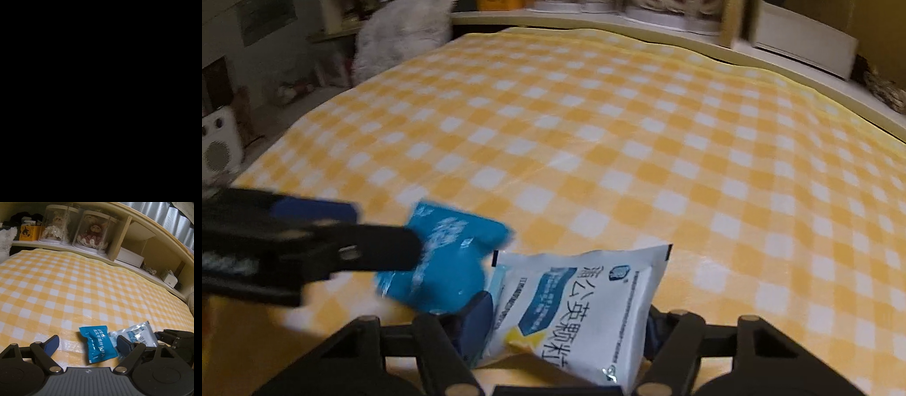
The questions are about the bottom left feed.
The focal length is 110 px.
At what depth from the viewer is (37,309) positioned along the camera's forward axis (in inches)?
7.37

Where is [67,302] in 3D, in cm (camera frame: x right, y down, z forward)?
(-6.4, 0.6, 23.4)

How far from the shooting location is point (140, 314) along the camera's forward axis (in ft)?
1.013

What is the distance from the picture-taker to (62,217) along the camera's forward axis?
433mm

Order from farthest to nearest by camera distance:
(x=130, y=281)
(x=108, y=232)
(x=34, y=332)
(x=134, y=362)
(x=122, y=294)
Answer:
(x=108, y=232), (x=130, y=281), (x=122, y=294), (x=34, y=332), (x=134, y=362)

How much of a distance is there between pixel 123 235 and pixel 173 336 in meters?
0.448

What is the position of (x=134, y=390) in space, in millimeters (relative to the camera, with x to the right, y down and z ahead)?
(20, 44, 39)

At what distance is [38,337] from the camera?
15.0 cm

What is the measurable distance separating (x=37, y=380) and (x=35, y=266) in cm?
33.2

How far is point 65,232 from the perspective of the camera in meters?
0.489

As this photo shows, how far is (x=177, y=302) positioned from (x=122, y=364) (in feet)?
2.215

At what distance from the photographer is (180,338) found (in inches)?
6.10

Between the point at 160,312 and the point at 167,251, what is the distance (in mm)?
624

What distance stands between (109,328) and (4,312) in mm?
212

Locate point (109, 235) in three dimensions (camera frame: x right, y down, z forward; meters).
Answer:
(0.067, -0.323, 0.498)

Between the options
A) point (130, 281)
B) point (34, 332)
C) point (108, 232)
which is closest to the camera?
point (34, 332)

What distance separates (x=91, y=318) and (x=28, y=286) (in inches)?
6.41

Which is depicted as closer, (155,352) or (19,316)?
(155,352)

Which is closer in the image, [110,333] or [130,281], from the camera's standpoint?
[110,333]

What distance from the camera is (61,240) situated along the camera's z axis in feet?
1.629

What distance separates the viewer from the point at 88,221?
49.5cm

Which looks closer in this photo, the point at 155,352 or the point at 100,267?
the point at 155,352

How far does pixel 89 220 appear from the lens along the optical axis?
489 millimetres
